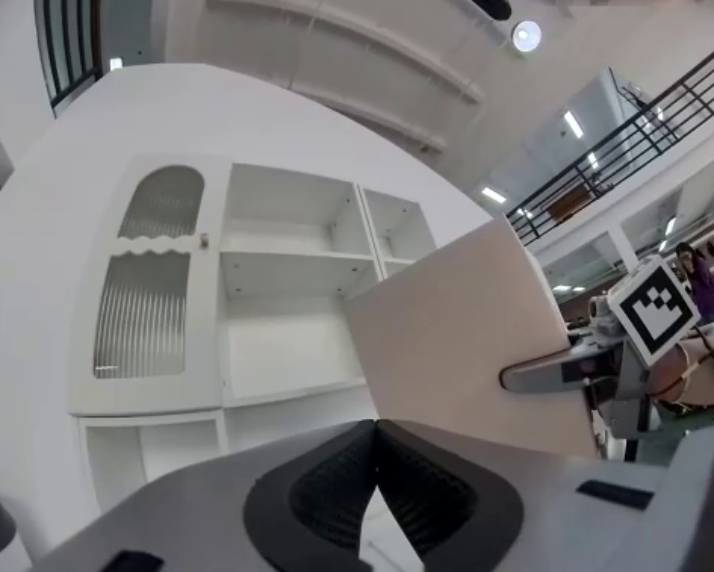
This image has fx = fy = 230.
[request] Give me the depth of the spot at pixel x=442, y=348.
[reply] 9.1 inches.
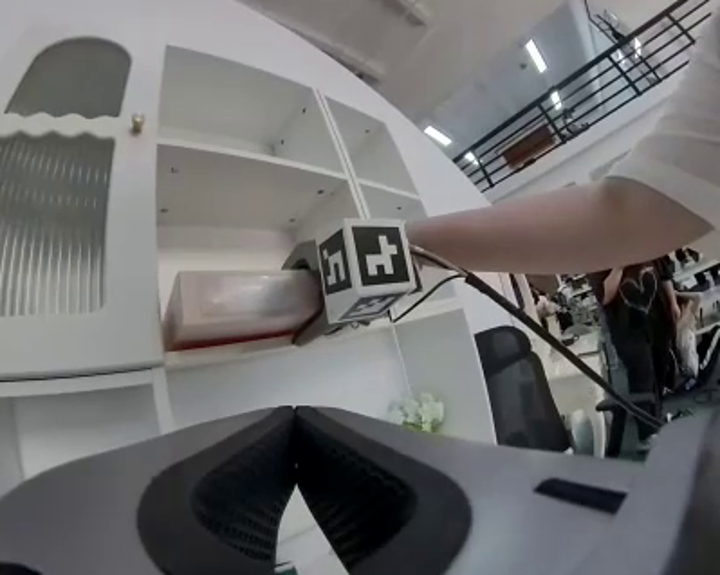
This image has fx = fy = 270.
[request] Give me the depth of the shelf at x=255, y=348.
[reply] 12.4 inches.
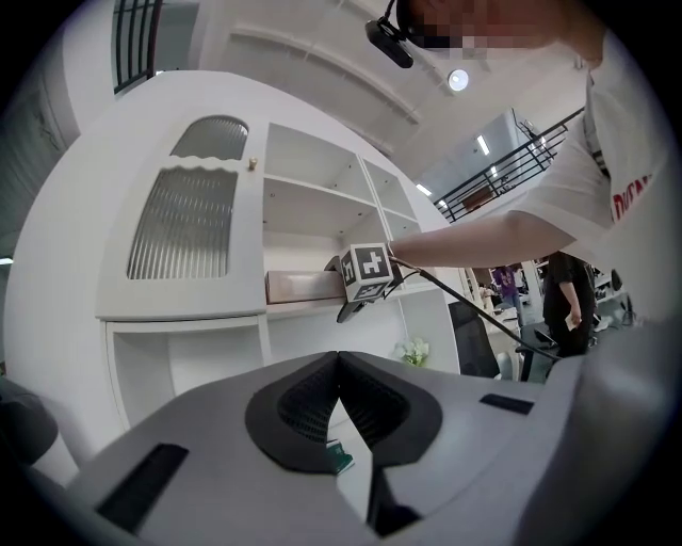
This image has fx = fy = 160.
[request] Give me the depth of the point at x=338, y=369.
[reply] 4.0 inches.
